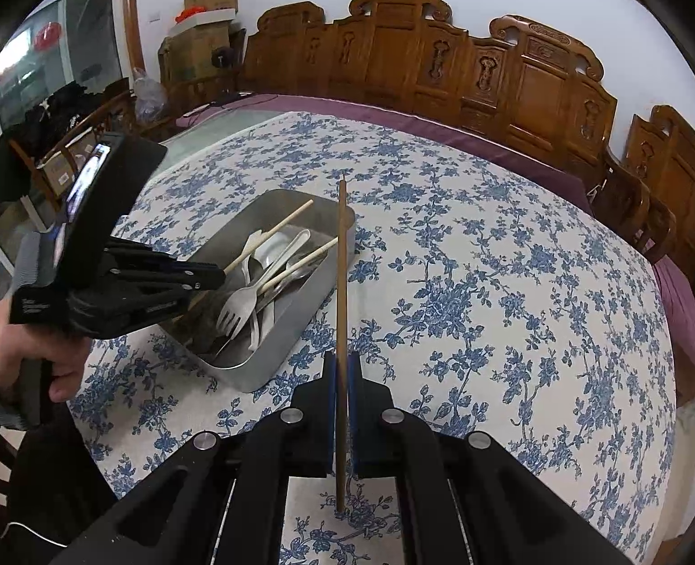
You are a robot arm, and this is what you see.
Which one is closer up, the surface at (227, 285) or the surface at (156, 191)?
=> The surface at (227, 285)
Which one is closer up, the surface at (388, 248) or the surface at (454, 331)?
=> The surface at (454, 331)
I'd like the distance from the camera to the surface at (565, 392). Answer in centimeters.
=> 20.6cm
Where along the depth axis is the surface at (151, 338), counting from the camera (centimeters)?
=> 23.8cm
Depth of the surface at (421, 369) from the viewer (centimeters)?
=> 23.1cm
